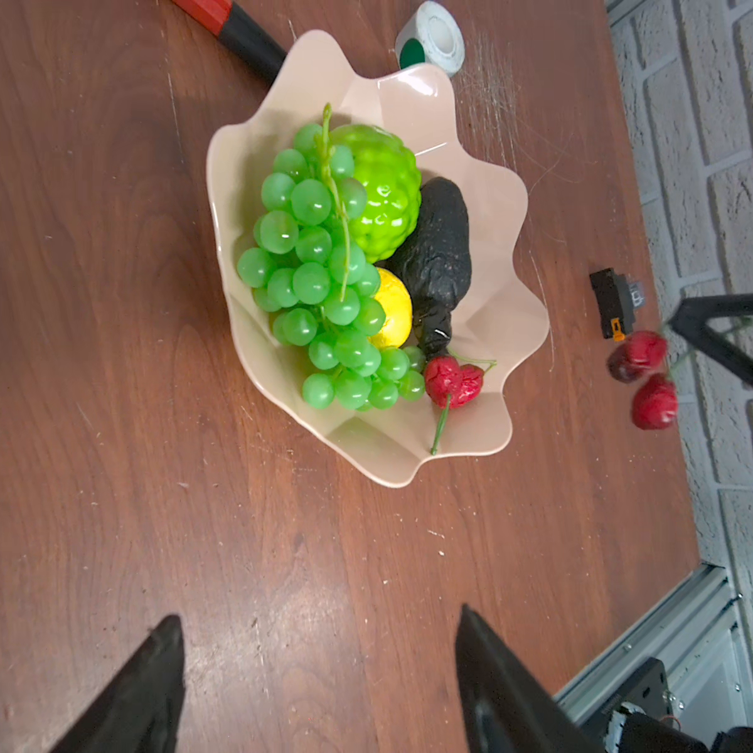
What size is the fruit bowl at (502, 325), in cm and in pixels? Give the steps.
True size ≈ 24.3 cm
Edges: (342, 52), (414, 474)
Size in pixels = √((414 − 342)² + (474 − 52)²) = 428 px
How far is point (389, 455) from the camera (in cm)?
25.3
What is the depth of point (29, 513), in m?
0.208
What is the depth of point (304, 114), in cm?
25.4
